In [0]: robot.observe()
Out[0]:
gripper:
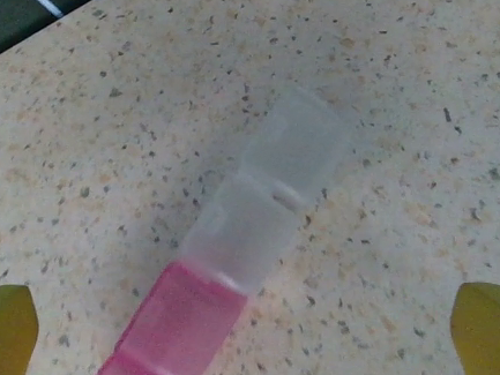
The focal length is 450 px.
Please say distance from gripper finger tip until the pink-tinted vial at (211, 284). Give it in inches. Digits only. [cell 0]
1.0

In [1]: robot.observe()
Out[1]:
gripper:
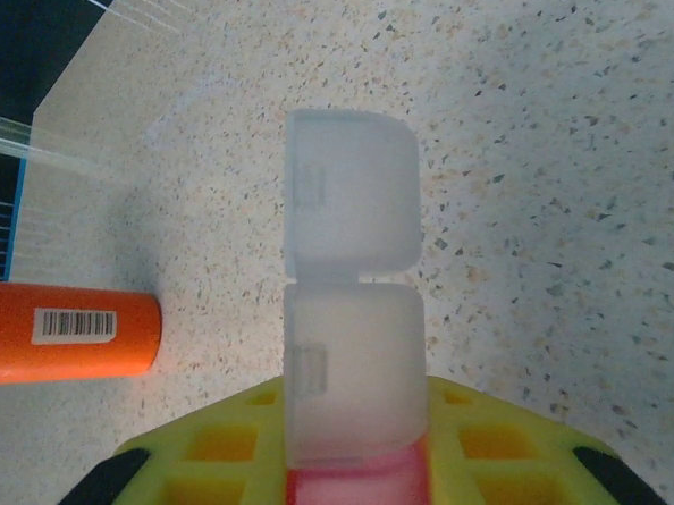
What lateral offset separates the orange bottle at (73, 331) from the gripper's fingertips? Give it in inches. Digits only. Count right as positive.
-5.9

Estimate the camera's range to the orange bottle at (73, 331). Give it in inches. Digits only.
9.1

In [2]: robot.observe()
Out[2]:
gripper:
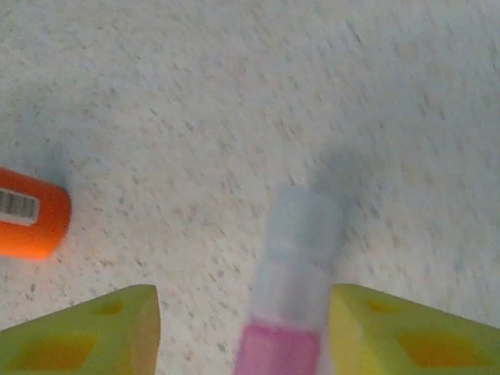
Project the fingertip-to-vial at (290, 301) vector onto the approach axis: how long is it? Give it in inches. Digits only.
2.8

